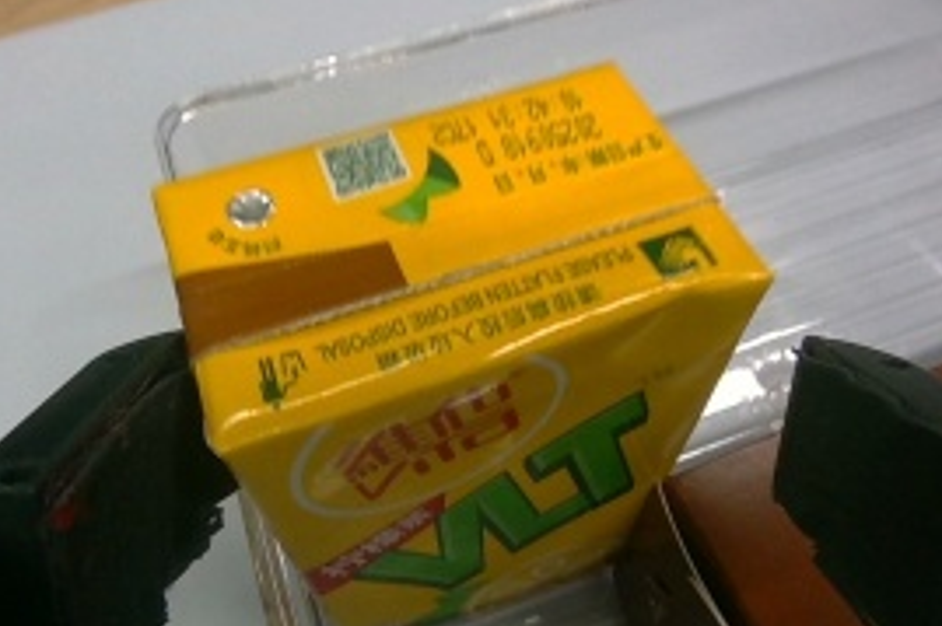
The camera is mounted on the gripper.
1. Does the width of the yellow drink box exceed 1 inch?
yep
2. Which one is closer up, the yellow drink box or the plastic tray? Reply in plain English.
It looks like the yellow drink box is nearer.
